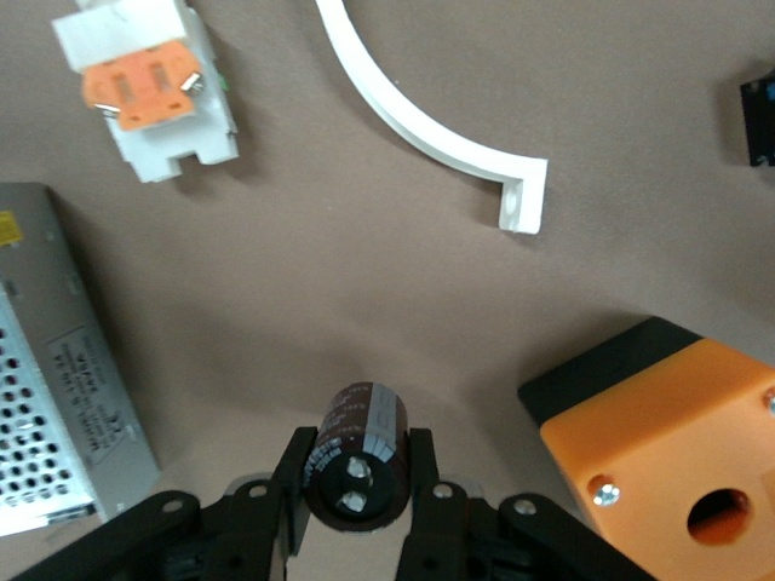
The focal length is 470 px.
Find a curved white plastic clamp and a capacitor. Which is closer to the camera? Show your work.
Curved white plastic clamp: pixel (523, 174), depth ≈ 15.3 cm
Capacitor: pixel (356, 471), depth ≈ 13.0 cm
Compare the depths: 13.0 < 15.3
Closer to the camera: capacitor
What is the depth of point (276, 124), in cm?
16.9
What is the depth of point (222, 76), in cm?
16.4
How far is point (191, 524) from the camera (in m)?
0.11
